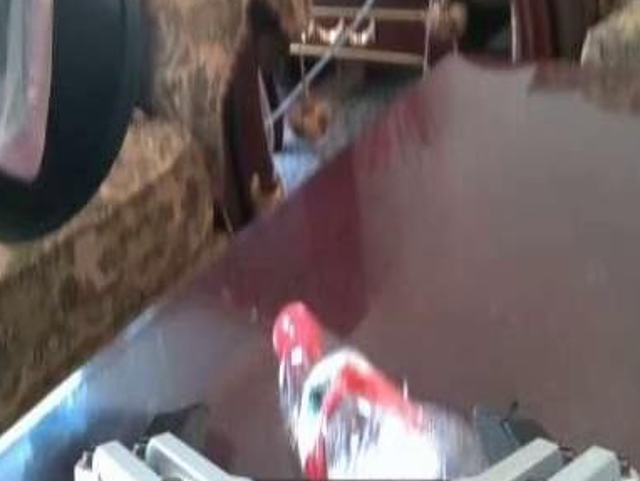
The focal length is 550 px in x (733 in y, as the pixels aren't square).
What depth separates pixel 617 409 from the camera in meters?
0.334

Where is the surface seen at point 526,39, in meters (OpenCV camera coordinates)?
(0.448, -0.328, 1.189)

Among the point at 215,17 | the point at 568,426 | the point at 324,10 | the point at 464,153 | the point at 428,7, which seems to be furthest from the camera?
the point at 324,10

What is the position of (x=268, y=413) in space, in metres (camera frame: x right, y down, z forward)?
(-0.035, 0.088, 0.371)

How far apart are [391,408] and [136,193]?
68.1 cm

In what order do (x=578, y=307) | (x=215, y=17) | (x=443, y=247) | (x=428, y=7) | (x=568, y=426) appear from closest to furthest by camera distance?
(x=568, y=426), (x=578, y=307), (x=443, y=247), (x=215, y=17), (x=428, y=7)

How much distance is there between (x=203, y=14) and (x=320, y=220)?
575 millimetres

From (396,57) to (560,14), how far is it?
0.481m

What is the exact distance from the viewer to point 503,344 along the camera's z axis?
0.389 m

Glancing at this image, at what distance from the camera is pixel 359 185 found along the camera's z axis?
594mm

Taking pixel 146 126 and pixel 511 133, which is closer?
pixel 511 133

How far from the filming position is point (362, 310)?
0.438 meters

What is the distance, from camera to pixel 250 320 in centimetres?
44.8

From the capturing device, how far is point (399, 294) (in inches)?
17.56

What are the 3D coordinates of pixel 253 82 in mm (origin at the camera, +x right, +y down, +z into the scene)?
(-131, -234, 1071)

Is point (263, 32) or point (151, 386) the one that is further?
point (263, 32)

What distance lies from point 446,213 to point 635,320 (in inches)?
7.25

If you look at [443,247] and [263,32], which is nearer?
[443,247]

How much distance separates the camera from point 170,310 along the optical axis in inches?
18.67

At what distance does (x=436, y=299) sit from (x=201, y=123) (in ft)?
2.205

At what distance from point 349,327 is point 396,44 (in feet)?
3.892

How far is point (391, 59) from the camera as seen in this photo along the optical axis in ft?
5.036

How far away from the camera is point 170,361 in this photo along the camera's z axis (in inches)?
16.77
